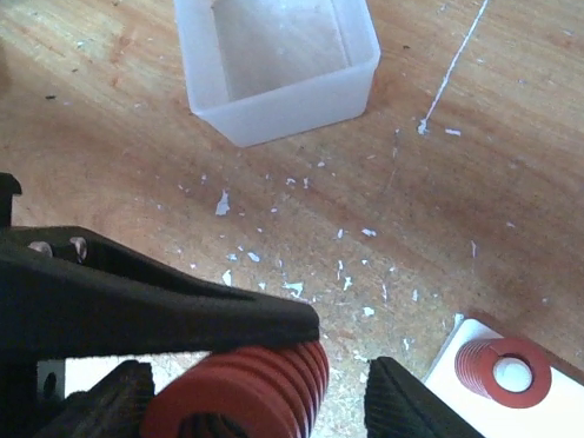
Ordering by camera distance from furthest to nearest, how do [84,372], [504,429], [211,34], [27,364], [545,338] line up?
1. [211,34]
2. [84,372]
3. [545,338]
4. [504,429]
5. [27,364]

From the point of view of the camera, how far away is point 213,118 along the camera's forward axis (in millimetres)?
261

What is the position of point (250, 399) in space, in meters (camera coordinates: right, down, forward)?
(-0.007, 0.031, 0.077)

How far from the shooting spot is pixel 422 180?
0.982 ft

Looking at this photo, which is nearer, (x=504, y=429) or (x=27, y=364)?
(x=27, y=364)

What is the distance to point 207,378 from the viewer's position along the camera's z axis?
79 millimetres

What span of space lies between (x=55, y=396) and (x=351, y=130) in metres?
0.244

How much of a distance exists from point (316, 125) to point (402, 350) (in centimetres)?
15.4

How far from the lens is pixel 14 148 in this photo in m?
0.359

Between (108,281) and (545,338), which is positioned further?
(545,338)

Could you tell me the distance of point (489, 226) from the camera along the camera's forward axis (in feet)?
0.938

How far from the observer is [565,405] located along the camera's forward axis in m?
0.243

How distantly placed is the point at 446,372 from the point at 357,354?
5.1 cm

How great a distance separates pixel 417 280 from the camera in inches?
11.21

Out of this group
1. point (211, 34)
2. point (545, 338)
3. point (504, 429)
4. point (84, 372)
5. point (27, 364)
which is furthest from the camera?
point (211, 34)

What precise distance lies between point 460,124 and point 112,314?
0.275 metres

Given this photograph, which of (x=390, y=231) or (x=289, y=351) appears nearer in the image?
(x=289, y=351)

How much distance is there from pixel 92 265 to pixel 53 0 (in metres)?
0.375

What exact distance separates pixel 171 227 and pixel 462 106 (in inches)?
8.35

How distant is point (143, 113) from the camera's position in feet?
1.136

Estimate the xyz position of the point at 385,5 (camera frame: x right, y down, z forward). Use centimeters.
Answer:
(6.7, -15.4, 33.4)

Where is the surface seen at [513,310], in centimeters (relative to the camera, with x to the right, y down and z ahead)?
(12.8, 5.3, 27.2)

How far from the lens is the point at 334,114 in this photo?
30.1 cm
